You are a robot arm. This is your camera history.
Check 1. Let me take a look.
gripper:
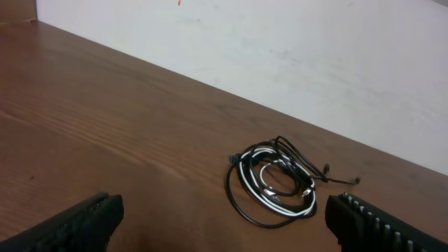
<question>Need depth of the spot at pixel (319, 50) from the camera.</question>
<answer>I'd say 54.4 cm.</answer>
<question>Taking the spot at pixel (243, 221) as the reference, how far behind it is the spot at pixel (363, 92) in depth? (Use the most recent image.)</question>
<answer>About 28.5 cm.</answer>
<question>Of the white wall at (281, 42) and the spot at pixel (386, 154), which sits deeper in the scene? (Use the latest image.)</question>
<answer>The spot at pixel (386, 154), it's more distant.</answer>
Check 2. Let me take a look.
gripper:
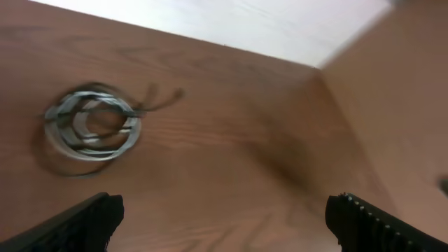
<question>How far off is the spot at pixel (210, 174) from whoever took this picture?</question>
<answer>It's 49.2 cm away.</answer>
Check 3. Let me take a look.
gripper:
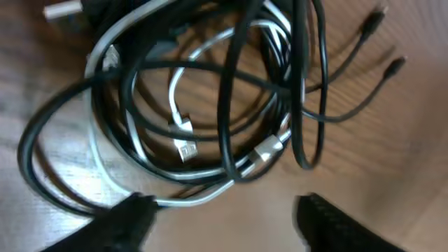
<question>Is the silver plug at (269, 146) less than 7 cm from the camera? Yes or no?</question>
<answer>No</answer>
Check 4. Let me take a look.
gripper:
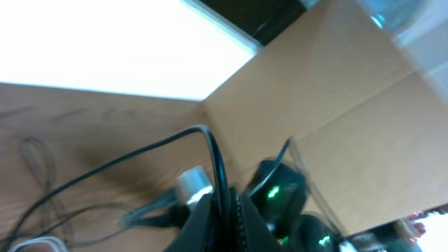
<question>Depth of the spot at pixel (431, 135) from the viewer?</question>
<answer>72.6 cm.</answer>
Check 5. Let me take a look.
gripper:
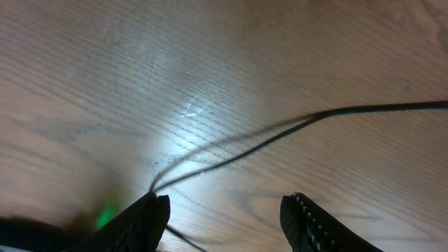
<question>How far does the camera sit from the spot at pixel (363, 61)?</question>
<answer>18.5 cm.</answer>
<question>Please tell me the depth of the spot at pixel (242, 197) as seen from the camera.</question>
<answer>Close to 26.6 cm.</answer>
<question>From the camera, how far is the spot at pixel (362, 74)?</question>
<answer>19.0 cm, roughly.</answer>
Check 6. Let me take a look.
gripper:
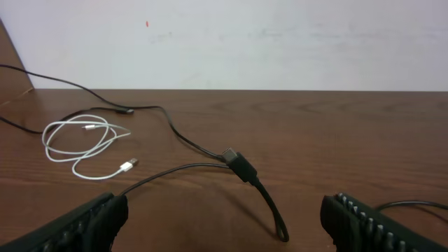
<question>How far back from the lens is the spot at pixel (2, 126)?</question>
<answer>Its depth is about 46.4 cm.</answer>
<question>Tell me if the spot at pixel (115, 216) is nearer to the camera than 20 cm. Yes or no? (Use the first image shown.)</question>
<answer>Yes</answer>
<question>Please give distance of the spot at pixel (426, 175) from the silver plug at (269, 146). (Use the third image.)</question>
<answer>Looks like 61.7 cm.</answer>
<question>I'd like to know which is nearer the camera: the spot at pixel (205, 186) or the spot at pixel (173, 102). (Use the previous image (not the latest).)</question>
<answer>Closer: the spot at pixel (173, 102)</answer>
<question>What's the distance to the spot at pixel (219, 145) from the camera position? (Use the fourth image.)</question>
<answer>106.2 cm from the camera.</answer>
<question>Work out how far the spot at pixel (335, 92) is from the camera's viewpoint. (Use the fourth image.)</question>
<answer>I'd estimate 85.5 cm.</answer>
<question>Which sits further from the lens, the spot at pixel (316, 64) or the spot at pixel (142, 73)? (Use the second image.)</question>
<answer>The farther one is the spot at pixel (316, 64).</answer>
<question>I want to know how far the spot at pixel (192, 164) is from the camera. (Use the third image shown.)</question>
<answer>I'd estimate 16.0 cm.</answer>
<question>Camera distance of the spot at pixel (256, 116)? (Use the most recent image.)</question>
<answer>49.6 cm.</answer>
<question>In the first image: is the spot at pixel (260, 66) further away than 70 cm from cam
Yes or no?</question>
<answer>No</answer>
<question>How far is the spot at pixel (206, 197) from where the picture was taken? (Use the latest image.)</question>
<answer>It's about 30.7 cm away.</answer>
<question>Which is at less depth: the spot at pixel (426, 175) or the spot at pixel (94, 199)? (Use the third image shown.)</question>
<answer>The spot at pixel (94, 199) is nearer the lens.</answer>
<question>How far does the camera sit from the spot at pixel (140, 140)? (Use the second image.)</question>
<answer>It's 44.3 cm away.</answer>
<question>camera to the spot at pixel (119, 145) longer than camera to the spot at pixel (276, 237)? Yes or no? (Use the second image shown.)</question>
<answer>No</answer>
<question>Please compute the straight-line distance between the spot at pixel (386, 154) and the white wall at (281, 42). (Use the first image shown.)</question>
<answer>Approximately 44.5 cm.</answer>
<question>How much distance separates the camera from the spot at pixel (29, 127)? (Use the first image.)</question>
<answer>Depth: 30.2 cm.</answer>
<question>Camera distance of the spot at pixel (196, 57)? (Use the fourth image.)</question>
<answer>Close to 80.6 cm.</answer>
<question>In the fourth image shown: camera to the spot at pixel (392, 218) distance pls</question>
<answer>Its depth is about 78.5 cm.</answer>
